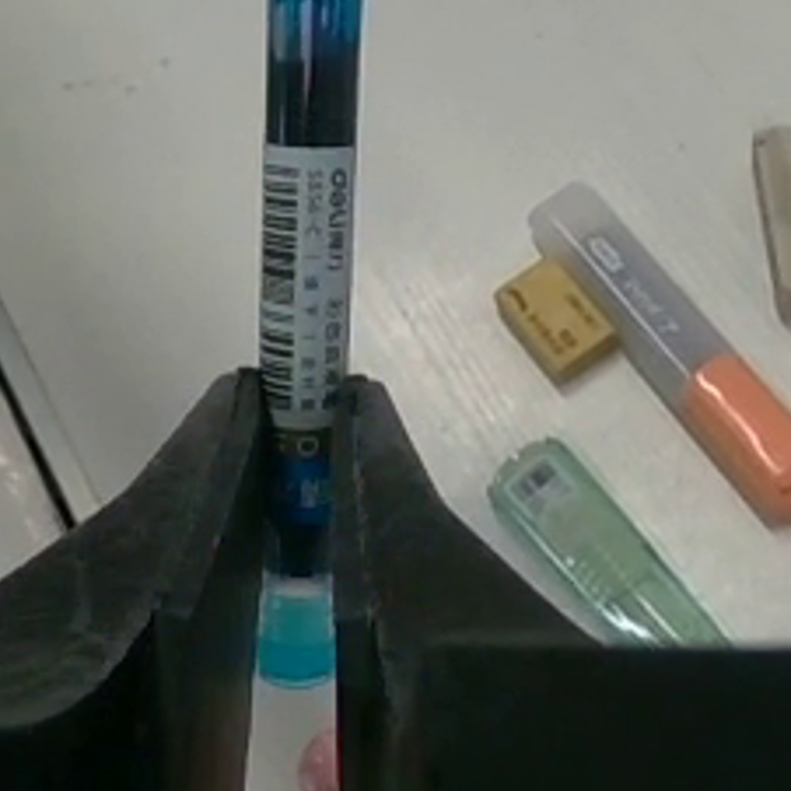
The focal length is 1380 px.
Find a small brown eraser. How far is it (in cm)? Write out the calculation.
Position in the image: (568, 334)
Endpoints: (518, 274), (588, 361)
Size in the image = √((588 - 518)² + (361 - 274)²) = 112 px
Physical size ≈ 3.3 cm
Depth = focal length · physical size / size in the image = 1380 · 3.3 / 112 = 40.7 cm
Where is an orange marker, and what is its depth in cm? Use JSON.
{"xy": [747, 428], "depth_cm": 37.5}
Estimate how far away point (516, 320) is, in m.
0.409
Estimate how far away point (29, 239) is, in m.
0.470
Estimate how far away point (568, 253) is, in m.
0.415
